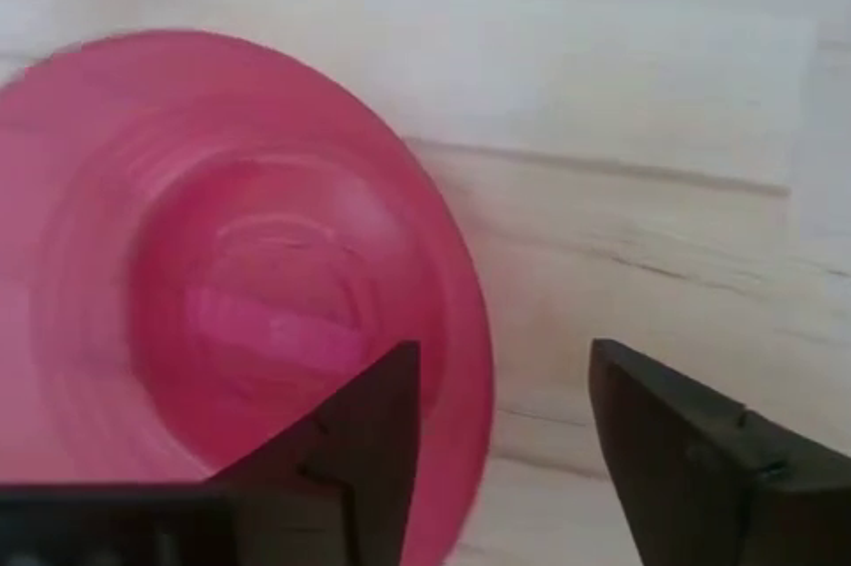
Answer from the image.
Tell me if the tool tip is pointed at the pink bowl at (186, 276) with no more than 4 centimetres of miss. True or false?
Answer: false
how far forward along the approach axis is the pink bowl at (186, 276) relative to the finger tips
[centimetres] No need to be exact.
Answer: 4 centimetres
